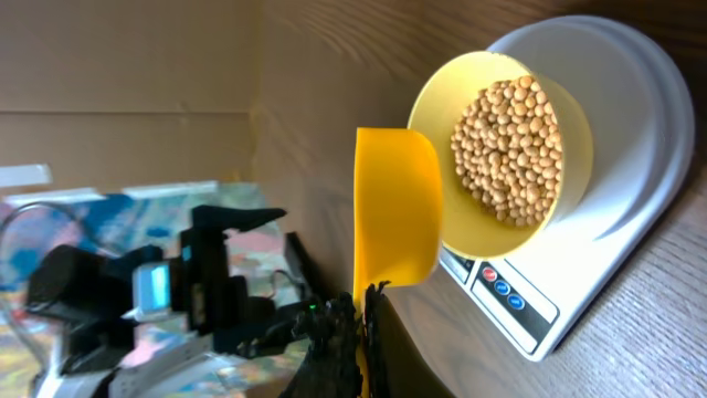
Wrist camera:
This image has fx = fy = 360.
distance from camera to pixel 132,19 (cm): 74.7
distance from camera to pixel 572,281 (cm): 22.3
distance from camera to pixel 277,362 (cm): 53.6
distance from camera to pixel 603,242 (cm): 20.4
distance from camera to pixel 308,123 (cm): 63.9
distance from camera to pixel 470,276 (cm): 30.8
